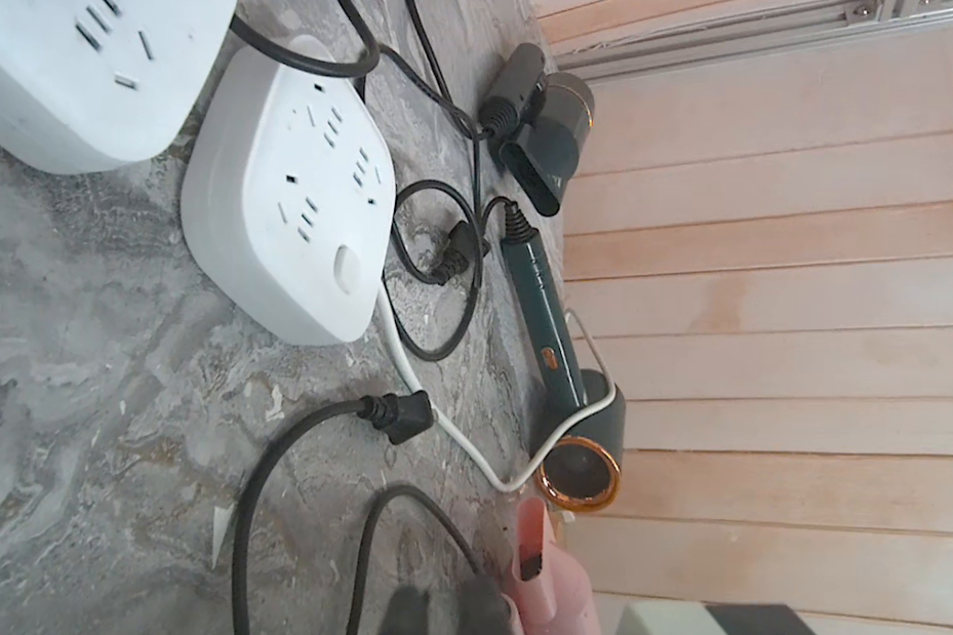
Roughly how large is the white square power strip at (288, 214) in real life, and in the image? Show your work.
Physical size ≈ 9.1 cm
Opposite edges: (254, 318), (333, 79)
Size in pixels = √((333 − 254)² + (318 − 79)²) = 252 px
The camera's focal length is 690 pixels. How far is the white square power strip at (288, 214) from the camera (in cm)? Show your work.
Distance from the camera = focal length × physical size / size in pixels = 690 × 9.1 / 252 = 24.9 cm
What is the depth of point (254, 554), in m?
0.253
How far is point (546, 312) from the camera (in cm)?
56.9
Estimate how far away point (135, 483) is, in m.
0.207
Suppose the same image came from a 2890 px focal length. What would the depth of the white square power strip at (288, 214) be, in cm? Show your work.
Distance from the camera = focal length × physical size / size in pixels = 2890 × 9.1 / 252 = 104.4 cm
